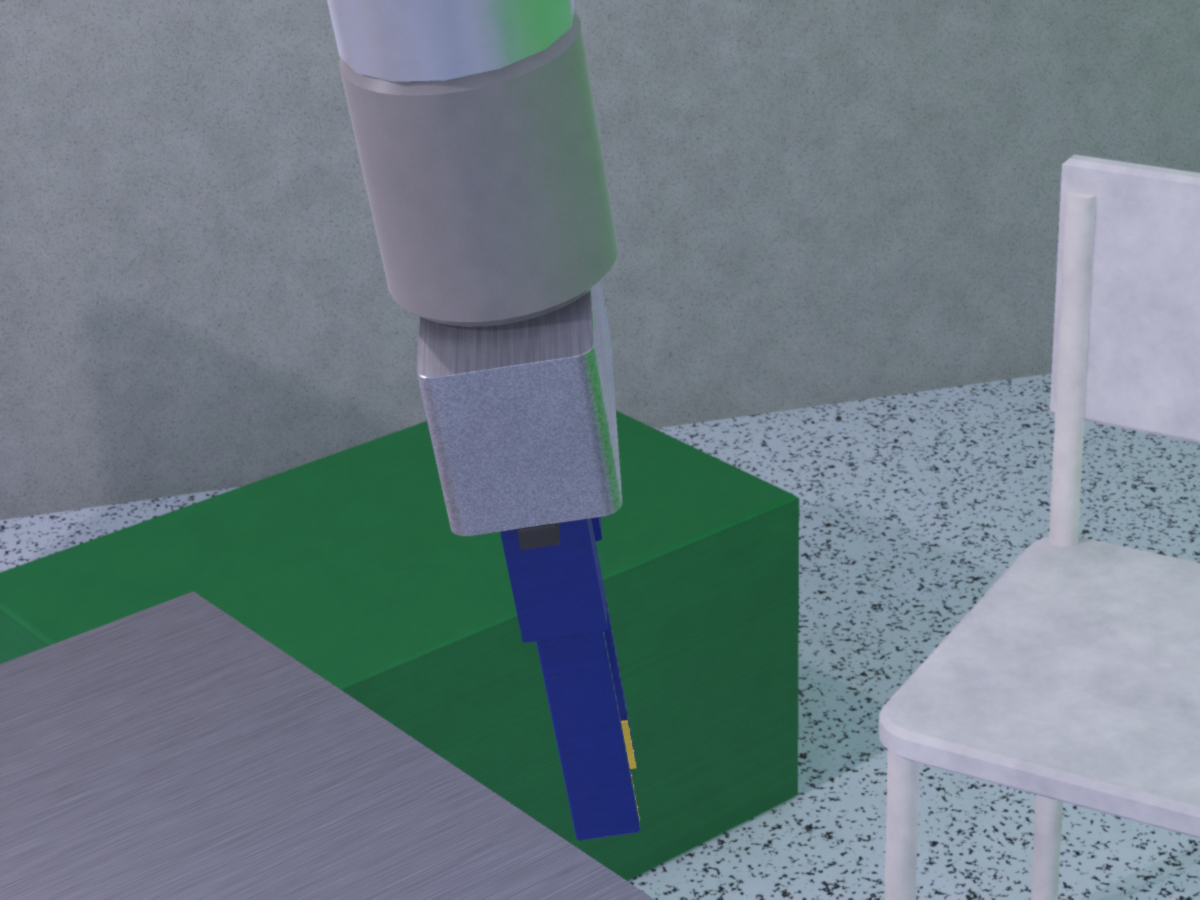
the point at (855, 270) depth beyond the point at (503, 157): 329.6 centimeters
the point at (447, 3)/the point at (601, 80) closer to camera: the point at (447, 3)
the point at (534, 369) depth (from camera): 61.5 centimeters
